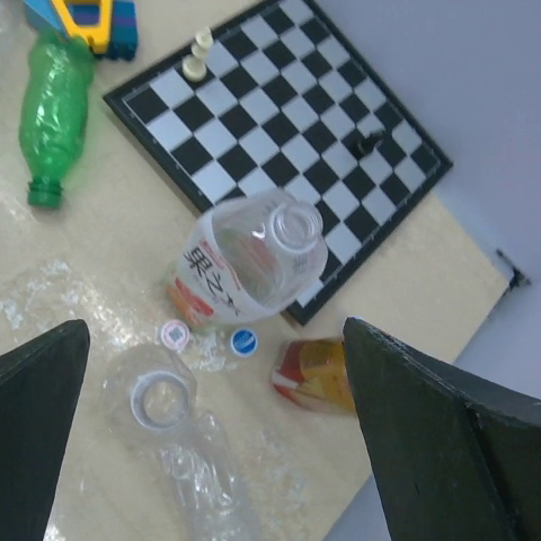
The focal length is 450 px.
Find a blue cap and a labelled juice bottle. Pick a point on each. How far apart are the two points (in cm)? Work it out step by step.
Blue cap: at (244, 343), depth ≈ 44.5 cm
Labelled juice bottle: at (53, 126), depth ≈ 39.7 cm
Gap in the image plane ≈ 26.6 cm
Depth gap = 44.5 − 39.7 = 4.8 cm
Straight-line distance = √(gap in the image plane² + depth gap²) = √(26.6² + 4.8²) = 27.0 cm
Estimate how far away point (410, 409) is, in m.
0.097
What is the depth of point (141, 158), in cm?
47.0
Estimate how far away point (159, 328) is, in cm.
43.9
